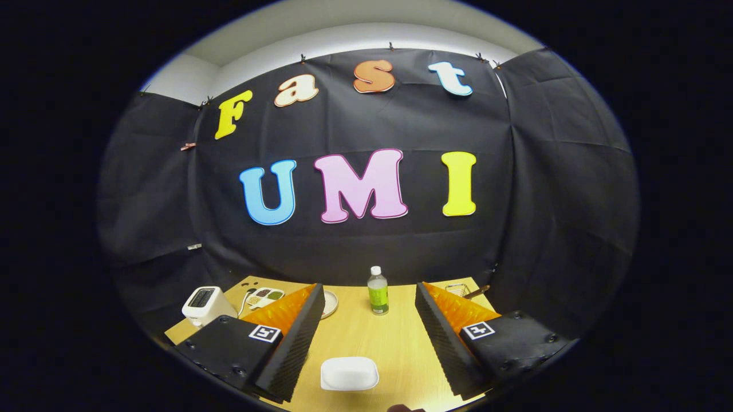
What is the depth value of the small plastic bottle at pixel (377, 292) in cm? The range from the camera to the small plastic bottle at pixel (377, 292) is 51.0 cm.
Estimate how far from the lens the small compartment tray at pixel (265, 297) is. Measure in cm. The small compartment tray at pixel (265, 297) is at a depth of 64.0 cm.
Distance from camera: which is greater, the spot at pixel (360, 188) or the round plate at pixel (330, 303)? In terms of distance to the camera, between the spot at pixel (360, 188) and the round plate at pixel (330, 303) the larger belongs to the spot at pixel (360, 188).
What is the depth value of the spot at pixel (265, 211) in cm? In camera coordinates, the spot at pixel (265, 211) has a depth of 78.8 cm.
